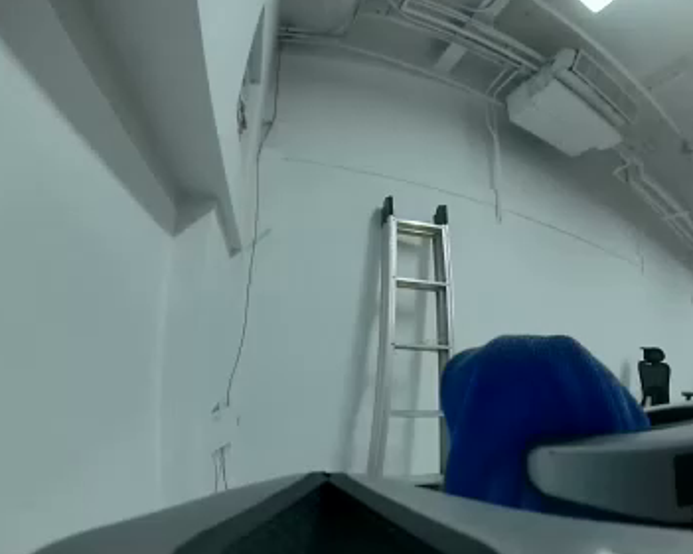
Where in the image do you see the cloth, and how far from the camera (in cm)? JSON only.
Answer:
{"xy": [528, 411], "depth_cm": 11.9}

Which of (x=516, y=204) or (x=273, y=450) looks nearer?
(x=273, y=450)

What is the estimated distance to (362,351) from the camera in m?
1.753

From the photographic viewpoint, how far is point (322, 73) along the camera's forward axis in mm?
2008

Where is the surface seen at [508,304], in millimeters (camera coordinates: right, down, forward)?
(1229, 182, 2122)

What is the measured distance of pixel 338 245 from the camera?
1821mm

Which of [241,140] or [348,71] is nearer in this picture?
[241,140]

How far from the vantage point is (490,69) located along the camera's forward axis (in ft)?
7.098

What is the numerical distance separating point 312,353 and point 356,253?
0.669 m

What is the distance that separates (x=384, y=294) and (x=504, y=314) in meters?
1.072

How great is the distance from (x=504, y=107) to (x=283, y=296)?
255.4 cm

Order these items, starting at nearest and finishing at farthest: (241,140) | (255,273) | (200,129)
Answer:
(200,129) → (241,140) → (255,273)

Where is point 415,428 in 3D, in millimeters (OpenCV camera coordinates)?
(465, 977, 1754)

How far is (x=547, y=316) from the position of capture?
88.30 inches

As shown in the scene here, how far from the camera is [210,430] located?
108.7 cm

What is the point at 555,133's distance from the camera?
87.70 inches

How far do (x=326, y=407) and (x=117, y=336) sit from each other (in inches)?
52.68

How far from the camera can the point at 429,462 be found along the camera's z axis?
1.730m
